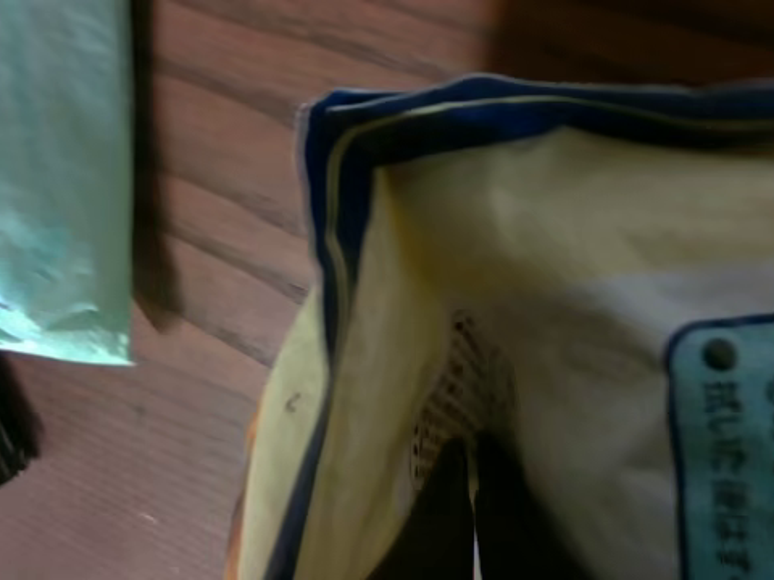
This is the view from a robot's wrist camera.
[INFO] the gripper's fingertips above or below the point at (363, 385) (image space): Below.
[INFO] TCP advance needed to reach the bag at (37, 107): 8 millimetres.
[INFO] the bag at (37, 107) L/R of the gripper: Left.
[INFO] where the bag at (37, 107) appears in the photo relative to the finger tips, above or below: Above.
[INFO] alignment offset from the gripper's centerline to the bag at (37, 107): Left 62 millimetres, up 64 millimetres.
